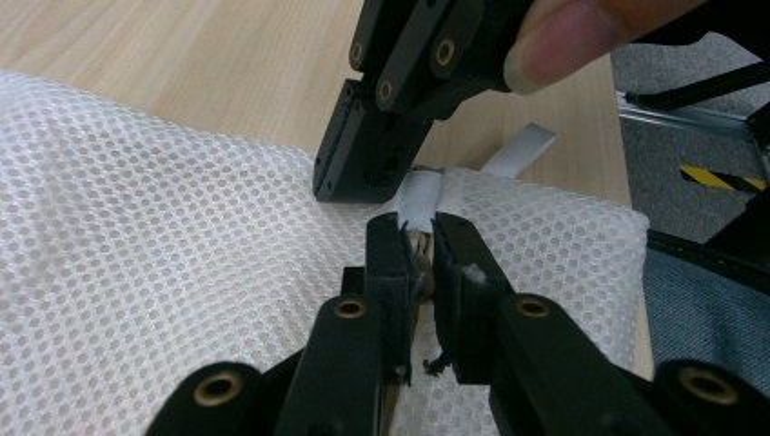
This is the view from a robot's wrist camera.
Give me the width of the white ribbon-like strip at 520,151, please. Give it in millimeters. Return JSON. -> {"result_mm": 12}
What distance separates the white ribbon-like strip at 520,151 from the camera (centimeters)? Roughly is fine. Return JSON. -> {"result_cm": 14}
